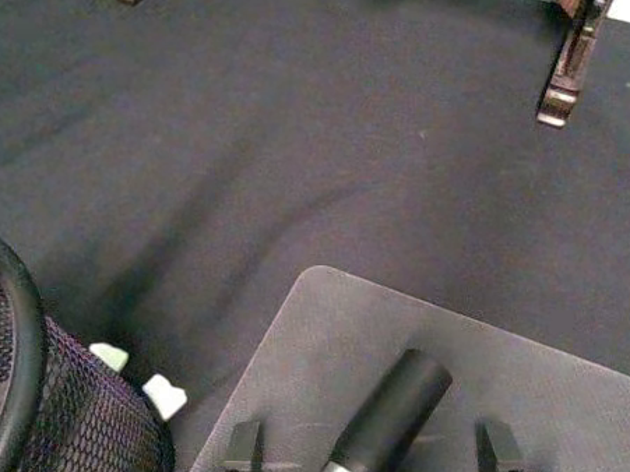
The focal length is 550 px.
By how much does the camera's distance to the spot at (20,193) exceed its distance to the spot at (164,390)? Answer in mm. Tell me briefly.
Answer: Around 59 mm deeper.
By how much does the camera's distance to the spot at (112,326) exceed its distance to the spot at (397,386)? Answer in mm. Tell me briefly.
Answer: Around 39 mm deeper.
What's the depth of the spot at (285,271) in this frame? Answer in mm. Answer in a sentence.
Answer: I'd say 223 mm.
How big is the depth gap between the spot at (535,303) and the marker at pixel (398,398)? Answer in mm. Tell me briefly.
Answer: Looks like 35 mm.
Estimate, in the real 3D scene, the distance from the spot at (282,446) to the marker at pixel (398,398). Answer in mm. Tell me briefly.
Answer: Approximately 43 mm.
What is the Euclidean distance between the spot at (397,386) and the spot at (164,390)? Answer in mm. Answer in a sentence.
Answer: That's roughly 83 mm.
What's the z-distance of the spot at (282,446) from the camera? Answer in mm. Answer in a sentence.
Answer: The spot at (282,446) sits about 182 mm away.
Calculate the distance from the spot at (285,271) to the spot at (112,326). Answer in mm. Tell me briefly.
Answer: Best guess: 70 mm.
